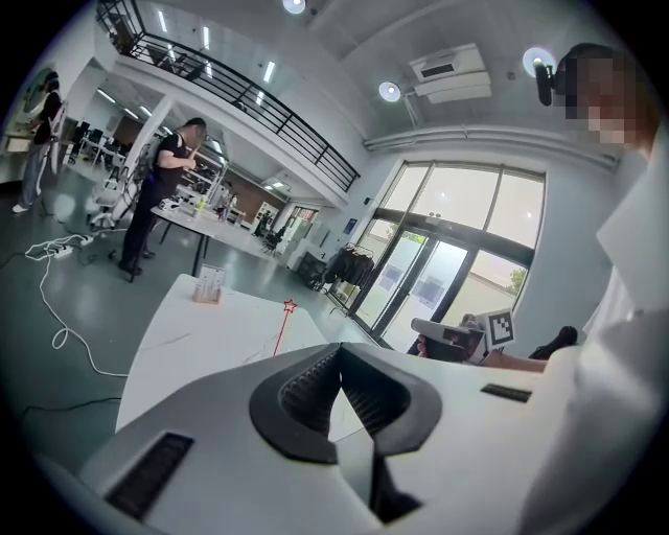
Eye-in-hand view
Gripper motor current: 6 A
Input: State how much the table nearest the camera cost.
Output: Can't tell from the photo.
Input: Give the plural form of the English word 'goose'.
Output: The plural of 'goose' is 'geese'.
Input: Camera distance of the spot at 350,157? Reply in plain English.
Output: 4.5 m.
Input: Estimate the camera's range to the star stick at 283,329. Reply in plain English.
Output: 0.7 m from the camera.
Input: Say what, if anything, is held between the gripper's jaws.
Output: The gripper's jaws don't appear to be holding anything.
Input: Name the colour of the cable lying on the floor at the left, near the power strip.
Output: The cable is white.
Input: depth of the spot at 277,219
Reply in plain English.
Output: That's 6.6 m.
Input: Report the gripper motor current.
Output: 6 A.
